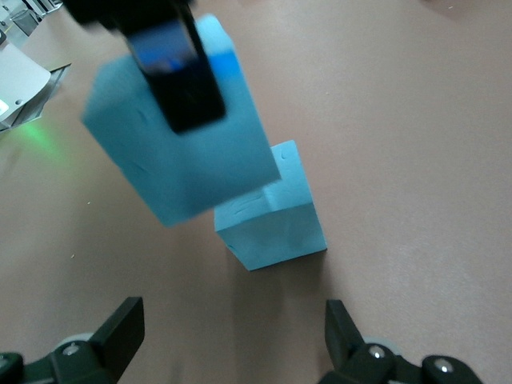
Measured at the fingertips, my distance to the block located at (269, 226) is 53mm.
